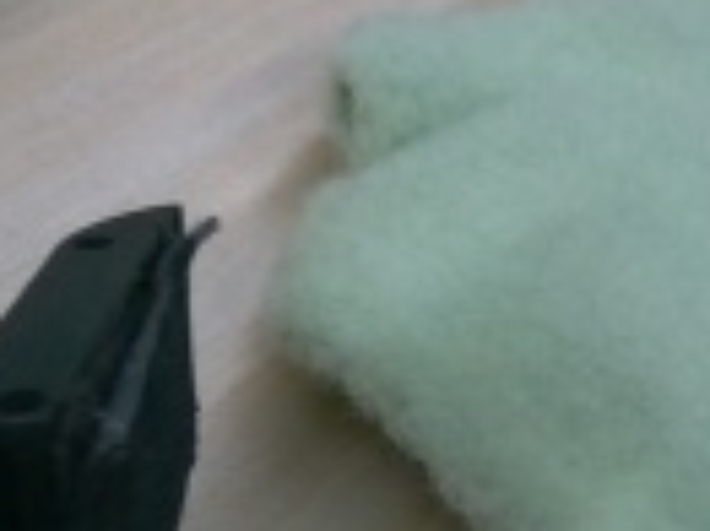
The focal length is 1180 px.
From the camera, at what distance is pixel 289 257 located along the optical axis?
128mm

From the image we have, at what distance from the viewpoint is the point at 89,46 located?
154mm

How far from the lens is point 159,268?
9.0cm

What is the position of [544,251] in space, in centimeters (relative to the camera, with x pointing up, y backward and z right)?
(0.2, -12.8, 2.1)

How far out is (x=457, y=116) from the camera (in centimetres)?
14.0

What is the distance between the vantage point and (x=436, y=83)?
141 millimetres

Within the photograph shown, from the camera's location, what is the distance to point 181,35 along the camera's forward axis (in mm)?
159

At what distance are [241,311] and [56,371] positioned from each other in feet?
0.228

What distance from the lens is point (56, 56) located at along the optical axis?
0.152 meters

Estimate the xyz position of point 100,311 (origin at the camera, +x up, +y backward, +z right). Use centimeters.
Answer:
(-0.3, -8.0, -1.7)

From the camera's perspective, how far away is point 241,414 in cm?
13.7

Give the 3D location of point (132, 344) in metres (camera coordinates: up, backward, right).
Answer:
(-0.005, -0.081, -0.015)

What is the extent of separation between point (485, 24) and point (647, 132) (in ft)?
0.083

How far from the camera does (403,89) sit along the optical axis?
0.139 m
